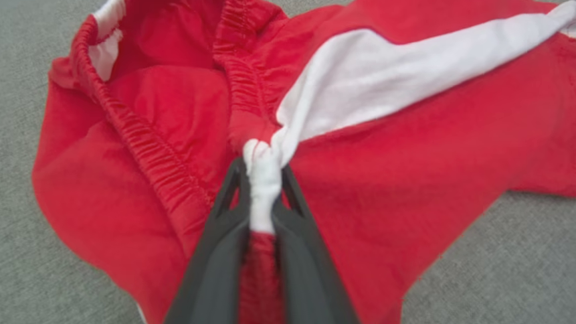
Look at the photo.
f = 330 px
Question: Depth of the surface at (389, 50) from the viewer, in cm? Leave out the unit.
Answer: 11.7

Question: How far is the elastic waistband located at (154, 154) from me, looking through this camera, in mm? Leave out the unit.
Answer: 124

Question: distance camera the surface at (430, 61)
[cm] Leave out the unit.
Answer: 12.0

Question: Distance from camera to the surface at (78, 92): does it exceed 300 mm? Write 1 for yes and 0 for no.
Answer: 0

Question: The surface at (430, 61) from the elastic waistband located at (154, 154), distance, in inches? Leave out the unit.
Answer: 4.3

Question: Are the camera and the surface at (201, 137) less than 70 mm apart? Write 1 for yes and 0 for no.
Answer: 0

